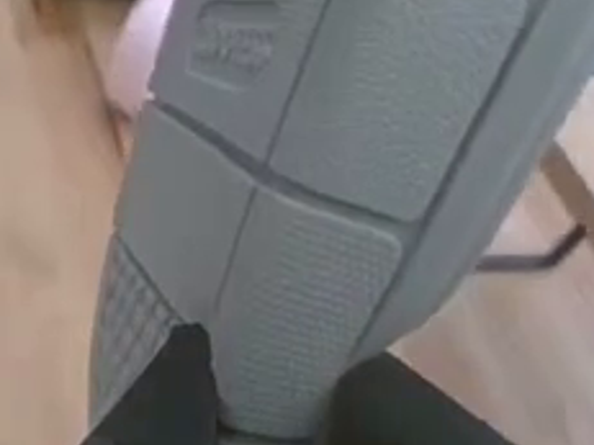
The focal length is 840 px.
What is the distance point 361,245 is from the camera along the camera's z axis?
0.287 ft

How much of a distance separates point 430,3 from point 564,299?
20.52 inches

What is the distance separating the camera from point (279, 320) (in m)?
0.090

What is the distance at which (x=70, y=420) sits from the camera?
32.2 cm

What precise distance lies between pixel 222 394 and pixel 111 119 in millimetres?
371

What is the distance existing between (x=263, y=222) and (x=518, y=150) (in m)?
0.027

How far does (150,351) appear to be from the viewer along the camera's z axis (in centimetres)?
10.5

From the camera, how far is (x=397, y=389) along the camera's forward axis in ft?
0.284

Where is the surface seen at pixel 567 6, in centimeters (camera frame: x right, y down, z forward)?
(2.5, -2.0, 8.1)

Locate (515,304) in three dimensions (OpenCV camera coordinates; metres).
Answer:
(0.133, 0.051, 0.538)

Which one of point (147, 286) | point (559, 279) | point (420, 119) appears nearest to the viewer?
point (420, 119)

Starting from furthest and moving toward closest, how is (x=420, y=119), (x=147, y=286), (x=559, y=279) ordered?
(x=559, y=279)
(x=147, y=286)
(x=420, y=119)

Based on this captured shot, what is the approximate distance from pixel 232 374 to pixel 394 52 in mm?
38

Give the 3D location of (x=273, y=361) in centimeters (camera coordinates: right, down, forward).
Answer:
(-0.3, 1.5, 9.1)

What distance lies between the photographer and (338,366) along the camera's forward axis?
0.091 meters

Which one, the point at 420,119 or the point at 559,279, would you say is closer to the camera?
the point at 420,119

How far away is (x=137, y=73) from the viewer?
0.414 m

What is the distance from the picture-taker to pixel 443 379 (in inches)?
18.02

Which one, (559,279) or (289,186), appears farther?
(559,279)

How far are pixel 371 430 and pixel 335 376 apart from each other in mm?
12

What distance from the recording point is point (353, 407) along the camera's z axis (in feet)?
0.277
